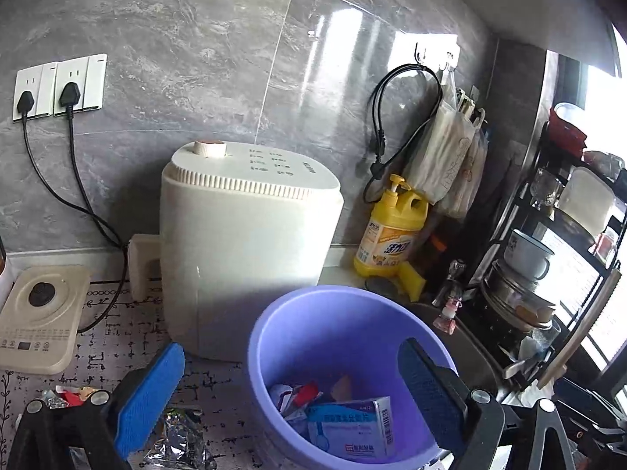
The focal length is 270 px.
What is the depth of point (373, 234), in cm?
55.0
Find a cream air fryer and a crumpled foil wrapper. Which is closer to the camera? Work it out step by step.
Cream air fryer: pixel (246, 258), depth ≈ 25.8 cm
Crumpled foil wrapper: pixel (182, 439), depth ≈ 22.6 cm
Depths: 22.6 < 25.8
Closer to the camera: crumpled foil wrapper
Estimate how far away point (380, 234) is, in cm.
54.0
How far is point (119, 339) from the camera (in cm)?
33.1
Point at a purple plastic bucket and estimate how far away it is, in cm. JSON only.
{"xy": [290, 318], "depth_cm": 25.3}
